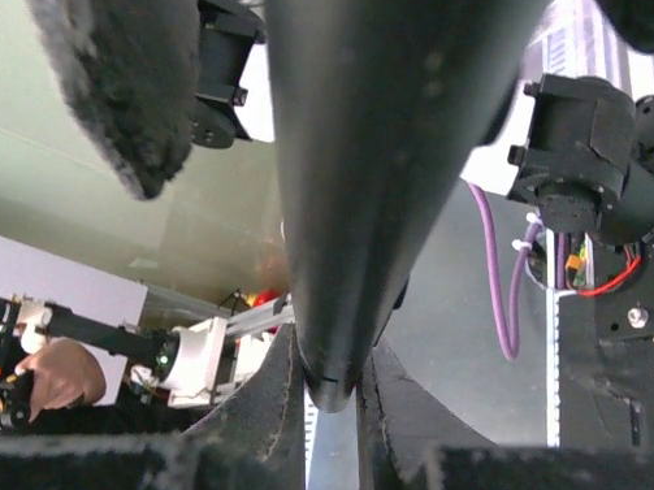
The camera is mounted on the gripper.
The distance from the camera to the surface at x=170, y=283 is 225.7 cm.
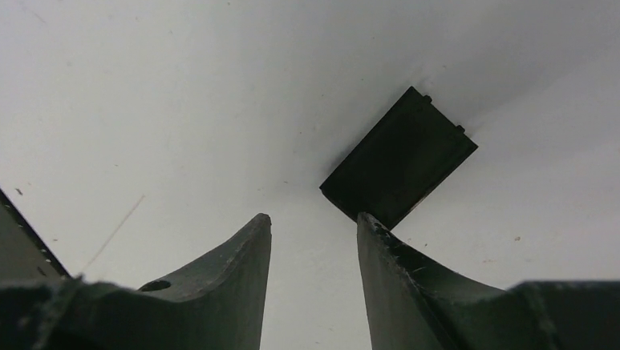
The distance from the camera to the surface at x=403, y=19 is 14.2 cm.
